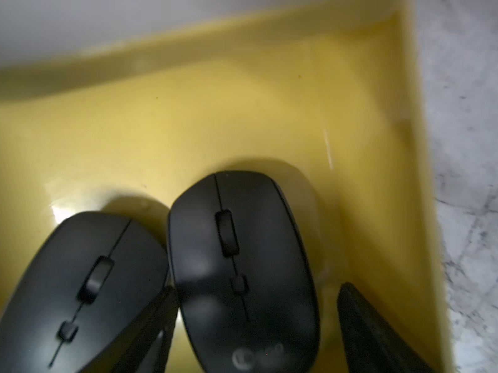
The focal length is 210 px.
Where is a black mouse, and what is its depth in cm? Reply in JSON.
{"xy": [240, 271], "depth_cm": 8.3}
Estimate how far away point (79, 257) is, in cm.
8.6
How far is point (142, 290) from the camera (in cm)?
9.0
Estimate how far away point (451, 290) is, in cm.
11.4
